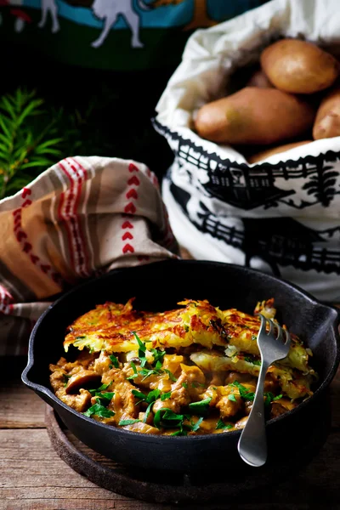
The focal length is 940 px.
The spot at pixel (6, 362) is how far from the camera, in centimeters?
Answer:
Depth: 77.0 cm.
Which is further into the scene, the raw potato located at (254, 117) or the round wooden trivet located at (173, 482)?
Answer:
The raw potato is further.
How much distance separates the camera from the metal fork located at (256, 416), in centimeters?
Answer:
The depth is 60.4 cm.
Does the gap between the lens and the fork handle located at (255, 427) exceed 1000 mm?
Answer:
no
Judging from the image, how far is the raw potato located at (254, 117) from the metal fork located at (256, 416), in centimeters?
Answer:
Roughly 32.3 cm.
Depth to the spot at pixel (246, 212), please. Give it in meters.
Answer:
The spot at pixel (246, 212) sits about 0.839 m away.
